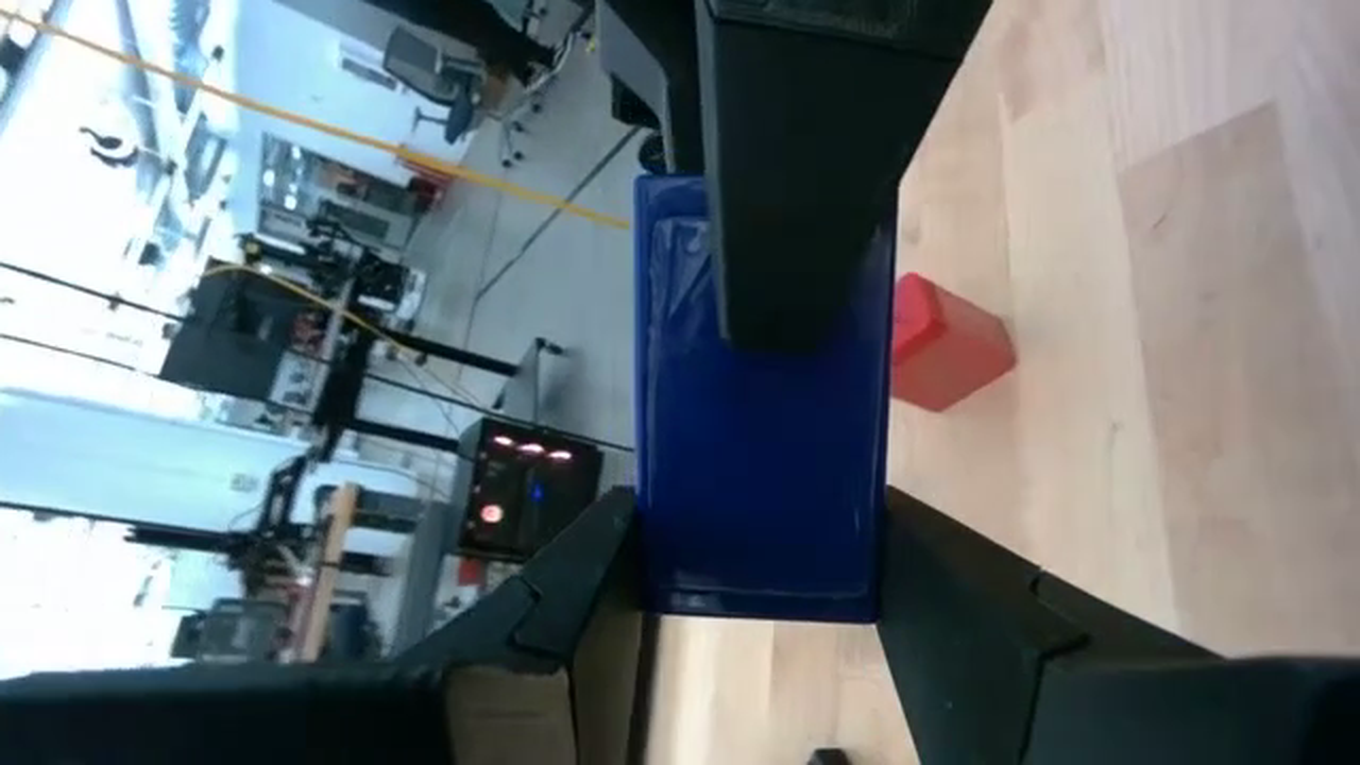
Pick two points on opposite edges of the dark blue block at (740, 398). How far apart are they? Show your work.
True span ≈ 3.5 cm
Edge pixels: (637, 394), (887, 404)
Span in pixels = √((887 − 637)² + (404 − 394)²) = 250 px
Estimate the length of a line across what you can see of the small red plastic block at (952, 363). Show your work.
True span ≈ 4.7 cm
Edge pixels: (950, 405), (956, 295)
Span in pixels = √((956 − 950)² + (405 − 295)²) = 110 px
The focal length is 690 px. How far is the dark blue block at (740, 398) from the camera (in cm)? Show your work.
Distance from the camera = focal length × true span / span in pixels = 690 × 3.5 / 250 = 9.7 cm
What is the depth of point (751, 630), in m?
0.368
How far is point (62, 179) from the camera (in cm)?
388.1
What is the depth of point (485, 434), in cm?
232.1
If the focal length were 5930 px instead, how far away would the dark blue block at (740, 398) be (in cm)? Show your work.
Distance from the camera = focal length × true span / span in pixels = 5930 × 3.5 / 250 = 83.0 cm
